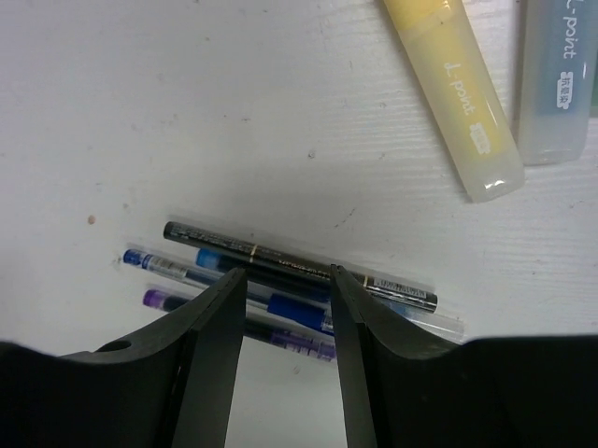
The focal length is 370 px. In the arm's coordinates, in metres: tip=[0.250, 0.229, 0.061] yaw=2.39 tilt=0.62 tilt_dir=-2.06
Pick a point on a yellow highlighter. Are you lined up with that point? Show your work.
Yellow highlighter: at (434, 30)
Spot straight below the gripper: (304, 243)
Error right in the picture ≈ 0.052 m
Error up in the picture ≈ 0.091 m
Picture right, in the arm's axes = (cos(yaw), sin(yaw)) = (cos(2.39), sin(2.39)) = (-0.731, 0.683)
Picture up, in the arm's axes = (-sin(yaw), cos(yaw)) = (-0.683, -0.731)
Move = error right * picture right + error up * picture up = 0.052 * (-0.731, 0.683) + 0.091 * (-0.683, -0.731) = (-0.100, -0.031) m
Goal = tip + move = (0.250, 0.229) + (-0.100, -0.031) = (0.150, 0.198) m
Length of the move = sqrt((-0.100)^2 + (-0.031)^2) = 0.105 m
Lined up (within 0.02 m)? 0.105 >= 0.02, so no
